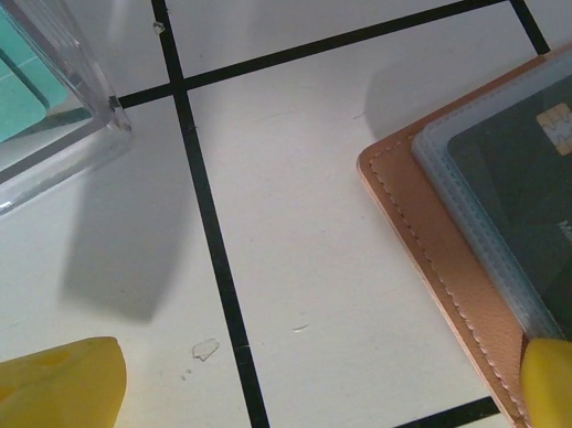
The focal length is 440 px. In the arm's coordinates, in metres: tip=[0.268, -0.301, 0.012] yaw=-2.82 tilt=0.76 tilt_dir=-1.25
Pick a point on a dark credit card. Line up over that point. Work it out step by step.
Dark credit card: pixel (565, 169)
Going straight down, the gripper lands at: (321, 359)
Gap right in the image ≈ 0.057 m
Gap up in the image ≈ 0.042 m
Image right, in the arm's axes = (cos(yaw), sin(yaw)) = (cos(-2.82), sin(-2.82)) = (-0.949, -0.316)
Image up, in the arm's axes = (-sin(yaw), cos(yaw)) = (0.316, -0.949)
Move = gap right * image right + gap up * image up = 0.057 * (-0.949, -0.316) + 0.042 * (0.316, -0.949) = (-0.041, -0.058) m
Target = tip + move = (0.268, -0.301) + (-0.041, -0.058) = (0.227, -0.359) m
Length of the move = sqrt((-0.041)^2 + (-0.058)^2) = 0.071 m
Lined up before moving (within 0.02 m)? 0.071 >= 0.02, so no
